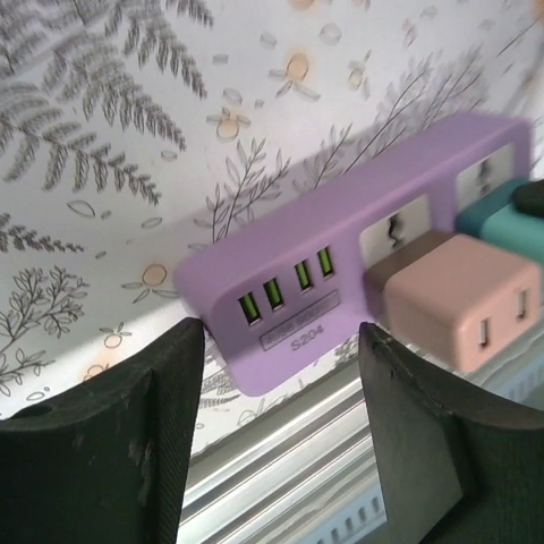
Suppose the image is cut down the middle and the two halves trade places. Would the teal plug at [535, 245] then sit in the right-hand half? no
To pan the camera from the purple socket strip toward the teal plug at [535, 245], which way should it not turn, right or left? left
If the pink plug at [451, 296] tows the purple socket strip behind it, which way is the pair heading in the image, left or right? right
